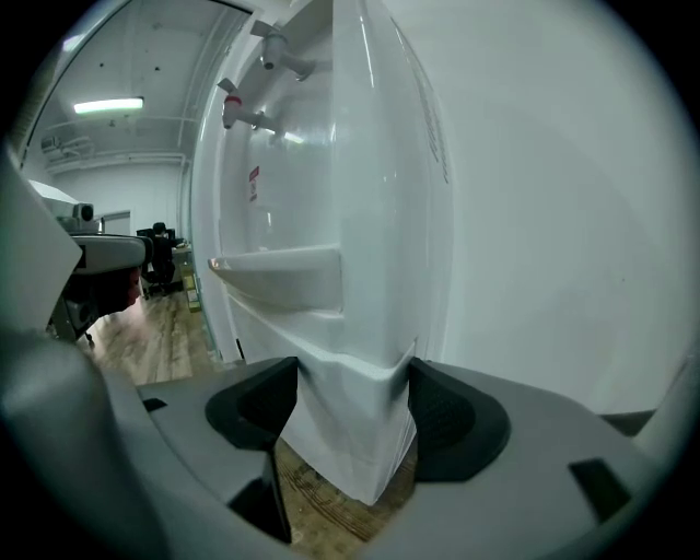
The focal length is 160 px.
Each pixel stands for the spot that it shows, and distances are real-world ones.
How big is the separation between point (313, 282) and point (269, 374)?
48 millimetres

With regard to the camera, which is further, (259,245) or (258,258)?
(259,245)

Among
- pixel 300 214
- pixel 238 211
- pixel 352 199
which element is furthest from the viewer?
pixel 238 211

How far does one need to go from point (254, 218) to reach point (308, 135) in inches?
5.39

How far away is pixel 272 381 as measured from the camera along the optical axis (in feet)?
0.217

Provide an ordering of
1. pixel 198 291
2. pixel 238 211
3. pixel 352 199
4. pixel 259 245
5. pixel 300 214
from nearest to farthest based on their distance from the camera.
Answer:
pixel 352 199
pixel 300 214
pixel 259 245
pixel 238 211
pixel 198 291

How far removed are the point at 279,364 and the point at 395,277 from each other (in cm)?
7.4

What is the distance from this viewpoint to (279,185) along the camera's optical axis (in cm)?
12.3

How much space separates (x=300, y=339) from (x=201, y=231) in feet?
2.385

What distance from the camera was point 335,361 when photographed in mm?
78

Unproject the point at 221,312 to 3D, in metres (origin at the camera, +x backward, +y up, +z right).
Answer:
(-0.594, -0.133, -0.552)

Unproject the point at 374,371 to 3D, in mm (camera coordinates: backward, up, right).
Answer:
(-69, -41, 10)

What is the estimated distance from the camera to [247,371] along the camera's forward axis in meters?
0.065

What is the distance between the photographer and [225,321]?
1.998 ft

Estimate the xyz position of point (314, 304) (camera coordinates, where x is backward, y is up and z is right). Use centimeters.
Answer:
(-8.4, -1.2, -1.9)

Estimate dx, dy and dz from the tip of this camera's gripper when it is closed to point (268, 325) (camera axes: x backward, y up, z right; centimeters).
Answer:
(-0.4, 2.1, -5.3)

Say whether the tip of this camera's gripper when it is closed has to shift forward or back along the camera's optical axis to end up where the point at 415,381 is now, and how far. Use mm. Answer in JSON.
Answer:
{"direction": "back", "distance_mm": 34}

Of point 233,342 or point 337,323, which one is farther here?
point 233,342

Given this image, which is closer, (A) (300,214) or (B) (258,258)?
(B) (258,258)

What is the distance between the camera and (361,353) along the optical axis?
74 mm

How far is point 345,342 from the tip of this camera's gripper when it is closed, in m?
0.037

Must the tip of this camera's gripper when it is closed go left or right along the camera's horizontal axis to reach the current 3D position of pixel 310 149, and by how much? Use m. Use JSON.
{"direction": "left", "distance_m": 0.023}

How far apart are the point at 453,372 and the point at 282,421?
0.291ft

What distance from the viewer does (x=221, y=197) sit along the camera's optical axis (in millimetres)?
212

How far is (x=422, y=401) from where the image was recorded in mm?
64

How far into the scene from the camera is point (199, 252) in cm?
51.1

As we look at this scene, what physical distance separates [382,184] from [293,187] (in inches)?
3.52
